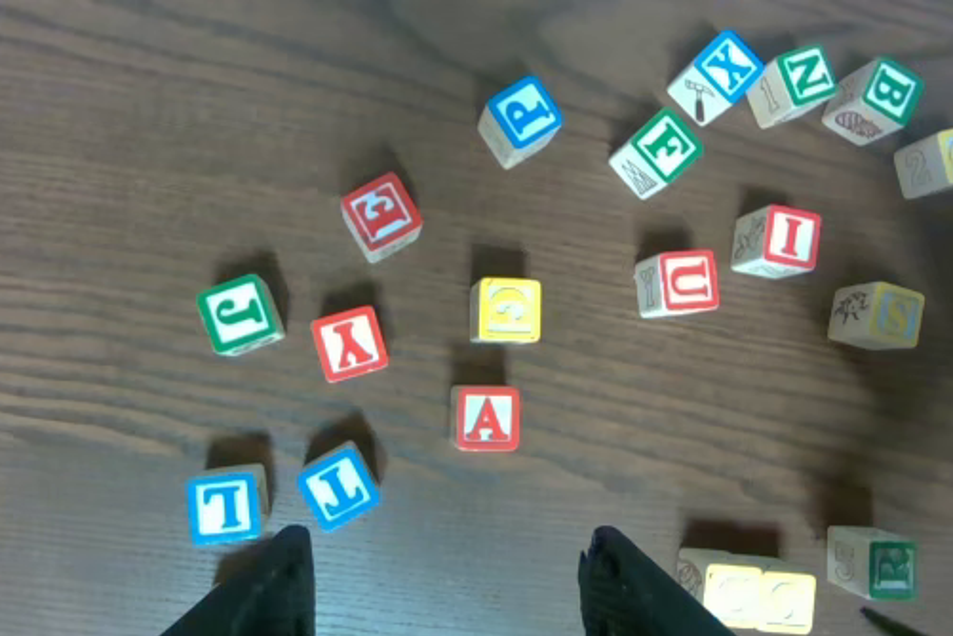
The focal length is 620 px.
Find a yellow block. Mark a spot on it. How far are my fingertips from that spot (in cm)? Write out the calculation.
Where the fingertips would meet: pixel (437, 562), depth ≈ 9.5 cm
Yellow block: pixel (508, 296), depth ≈ 30.1 cm
Forward = object depth - fingertip depth = 30.1 - 9.5 = 20.6 cm
Right of the fingertips ≈ 3.2 cm
Down from the fingertips ≈ -5.7 cm
Straight-line distance = sqrt(forward^2 + right^2 + down^2) = sqrt(20.6^2 + 3.2^2 + (-5.7)^2) = 21.6 cm
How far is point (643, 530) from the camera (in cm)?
33.5
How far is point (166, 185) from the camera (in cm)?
31.4
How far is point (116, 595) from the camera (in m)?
0.302
